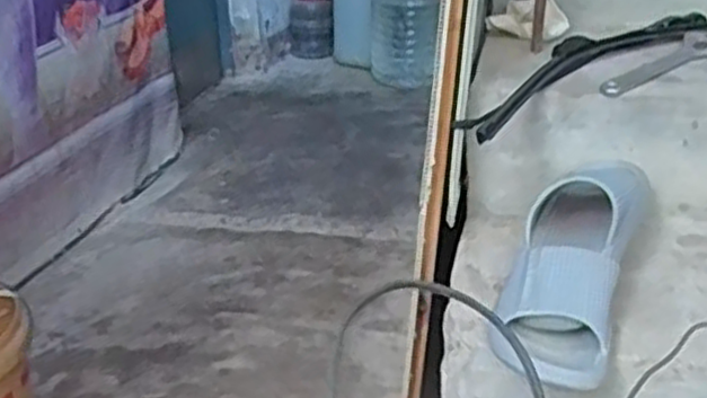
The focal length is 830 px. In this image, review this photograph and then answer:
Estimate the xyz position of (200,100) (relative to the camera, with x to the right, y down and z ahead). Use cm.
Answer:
(-47.7, -30.5, 258.3)

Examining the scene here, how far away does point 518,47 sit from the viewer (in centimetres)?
105.2

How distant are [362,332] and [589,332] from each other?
2.348ft

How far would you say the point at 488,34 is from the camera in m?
1.087

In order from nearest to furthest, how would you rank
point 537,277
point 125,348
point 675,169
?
1. point 537,277
2. point 675,169
3. point 125,348

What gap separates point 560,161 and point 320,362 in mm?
599

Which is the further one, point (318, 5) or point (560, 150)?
point (318, 5)

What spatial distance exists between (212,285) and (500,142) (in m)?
0.818

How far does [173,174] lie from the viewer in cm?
214.7

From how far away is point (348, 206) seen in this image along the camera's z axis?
1.867 metres

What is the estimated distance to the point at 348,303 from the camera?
1542mm

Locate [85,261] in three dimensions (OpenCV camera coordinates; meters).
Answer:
(-0.548, 0.127, 1.707)

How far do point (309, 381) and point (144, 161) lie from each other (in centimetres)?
88.9

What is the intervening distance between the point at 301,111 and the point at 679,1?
59.36 inches

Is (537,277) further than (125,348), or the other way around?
(125,348)

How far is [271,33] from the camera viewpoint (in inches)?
109.54

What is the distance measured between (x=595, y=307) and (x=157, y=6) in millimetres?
1568

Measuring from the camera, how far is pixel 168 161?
7.062ft

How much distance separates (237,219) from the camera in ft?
6.081

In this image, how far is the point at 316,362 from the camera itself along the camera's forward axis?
4.537 feet

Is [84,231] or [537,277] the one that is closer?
[537,277]

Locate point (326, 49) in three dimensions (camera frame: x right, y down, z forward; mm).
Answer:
(-94, -519, 2865)

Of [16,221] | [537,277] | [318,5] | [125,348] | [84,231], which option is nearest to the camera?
[537,277]
